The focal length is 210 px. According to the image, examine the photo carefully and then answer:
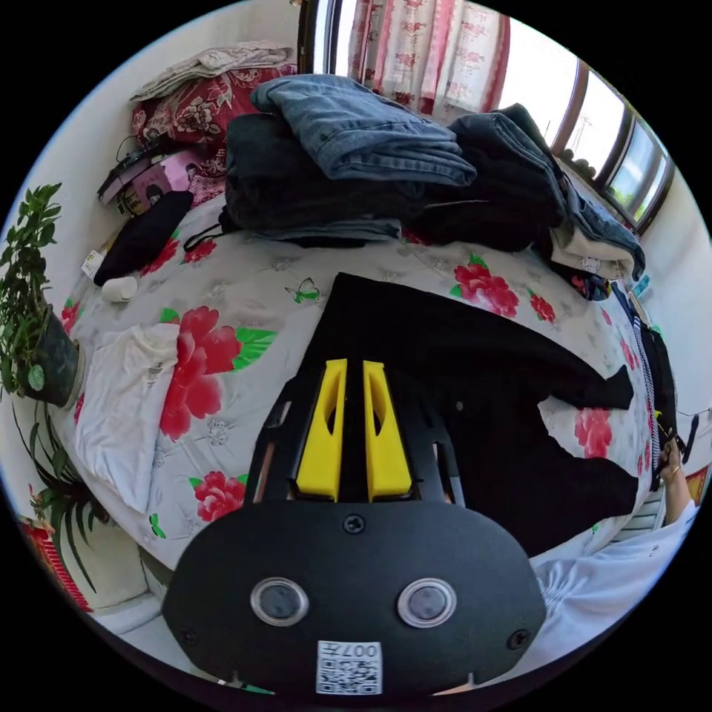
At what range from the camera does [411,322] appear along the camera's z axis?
32.6 centimetres

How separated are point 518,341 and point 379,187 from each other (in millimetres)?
395

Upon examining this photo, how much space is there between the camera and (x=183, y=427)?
0.242 meters

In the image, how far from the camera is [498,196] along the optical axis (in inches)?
13.19

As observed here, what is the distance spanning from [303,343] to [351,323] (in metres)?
0.080

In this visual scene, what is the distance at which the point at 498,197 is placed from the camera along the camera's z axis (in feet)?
1.114

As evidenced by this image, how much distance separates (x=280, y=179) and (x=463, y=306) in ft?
1.216

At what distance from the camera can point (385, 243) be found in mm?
422

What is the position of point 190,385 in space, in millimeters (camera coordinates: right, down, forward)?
(-263, 36, 267)

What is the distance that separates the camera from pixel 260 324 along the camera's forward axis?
31.6 centimetres

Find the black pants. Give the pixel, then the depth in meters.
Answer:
[483,384], 0.291 meters

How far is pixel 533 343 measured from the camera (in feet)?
1.086

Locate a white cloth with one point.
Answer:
[126,401]

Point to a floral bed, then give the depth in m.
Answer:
(245, 297), 0.336 m

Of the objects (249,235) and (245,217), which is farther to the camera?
(249,235)

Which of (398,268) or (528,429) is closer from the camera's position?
(528,429)

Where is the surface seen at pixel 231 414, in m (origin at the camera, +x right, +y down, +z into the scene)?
(-0.177, 0.074, 0.258)

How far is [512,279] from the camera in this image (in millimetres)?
424

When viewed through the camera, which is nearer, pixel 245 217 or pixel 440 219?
pixel 245 217

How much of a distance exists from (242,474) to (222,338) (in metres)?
0.212

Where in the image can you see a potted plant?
(30, 325)
